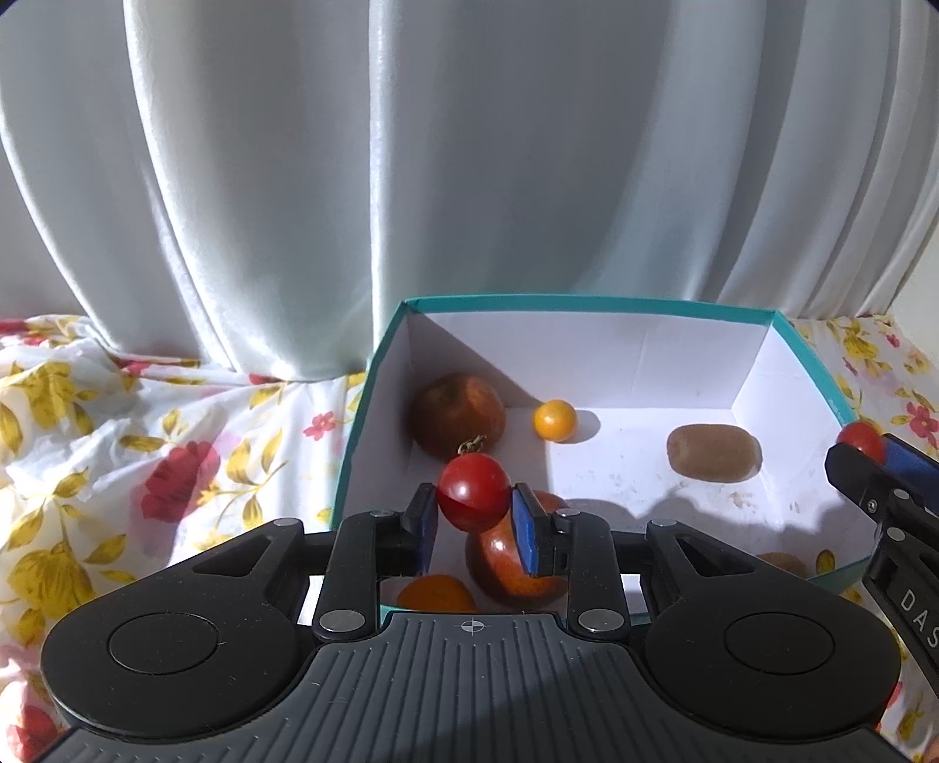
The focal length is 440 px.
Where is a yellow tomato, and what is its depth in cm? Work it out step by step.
Location: (556, 419)
Endpoints: (533, 421), (577, 421)
Apparent size = 577 - 533 = 44 px
True size ≈ 3.3 cm
Depth = focal length × true size / apparent size = 440 × 3.3 / 44 = 33.0 cm
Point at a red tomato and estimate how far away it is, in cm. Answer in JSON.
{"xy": [474, 491], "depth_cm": 13.7}
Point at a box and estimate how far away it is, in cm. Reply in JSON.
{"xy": [640, 369], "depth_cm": 32.5}
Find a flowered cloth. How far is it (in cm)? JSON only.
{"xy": [132, 465], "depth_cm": 28.1}
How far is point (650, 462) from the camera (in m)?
0.314
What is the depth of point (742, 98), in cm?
24.0
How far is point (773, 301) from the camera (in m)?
0.421
